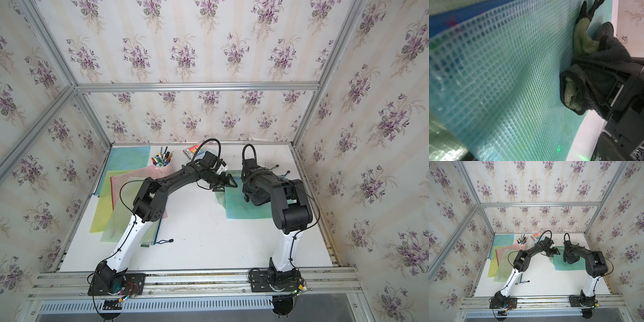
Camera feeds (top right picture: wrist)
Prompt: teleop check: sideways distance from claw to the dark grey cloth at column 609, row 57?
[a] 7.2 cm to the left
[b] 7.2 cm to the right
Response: b

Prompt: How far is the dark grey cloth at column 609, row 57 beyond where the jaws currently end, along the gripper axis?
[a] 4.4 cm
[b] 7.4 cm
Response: b

